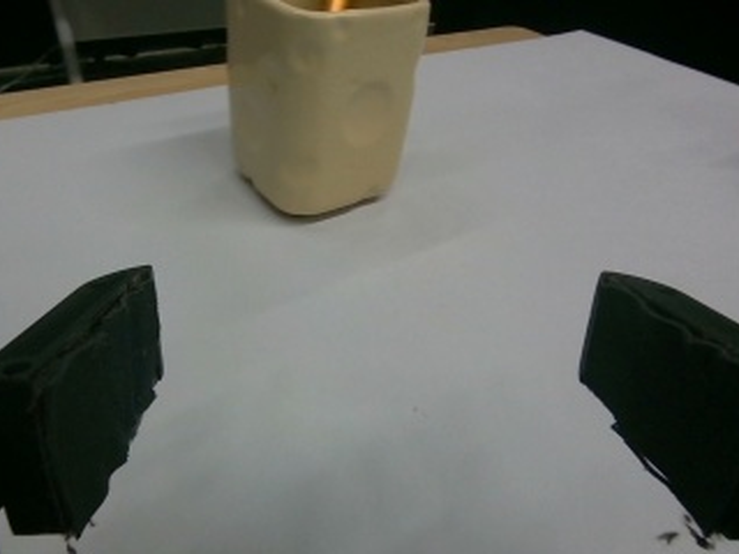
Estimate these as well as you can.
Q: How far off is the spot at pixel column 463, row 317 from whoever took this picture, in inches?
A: 9.8in
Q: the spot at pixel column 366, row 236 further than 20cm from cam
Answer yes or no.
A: Yes
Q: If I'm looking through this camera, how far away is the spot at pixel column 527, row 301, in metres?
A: 0.265m
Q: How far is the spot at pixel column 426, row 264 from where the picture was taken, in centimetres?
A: 27.5cm
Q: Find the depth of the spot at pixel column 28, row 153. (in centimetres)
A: 29.9cm
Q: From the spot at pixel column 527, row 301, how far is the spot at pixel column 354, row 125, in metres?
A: 0.126m
